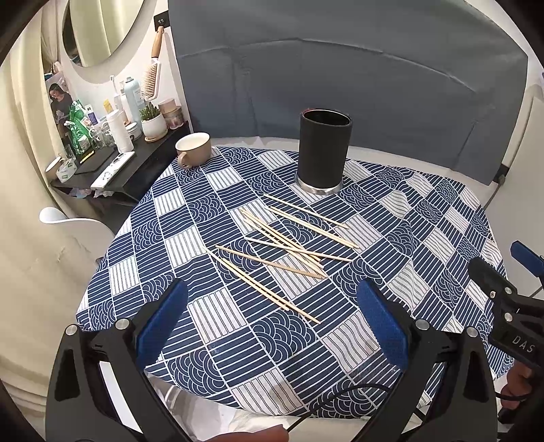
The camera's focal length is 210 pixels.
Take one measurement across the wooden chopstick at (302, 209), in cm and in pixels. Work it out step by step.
Real size ≈ 19.3 cm
Edge pixels: (265, 194), (349, 228)
Size in the image = √((349 − 265)² + (228 − 194)²) = 91 px
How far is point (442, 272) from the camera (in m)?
0.31
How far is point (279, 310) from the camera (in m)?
0.29
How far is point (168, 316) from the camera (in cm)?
8.4
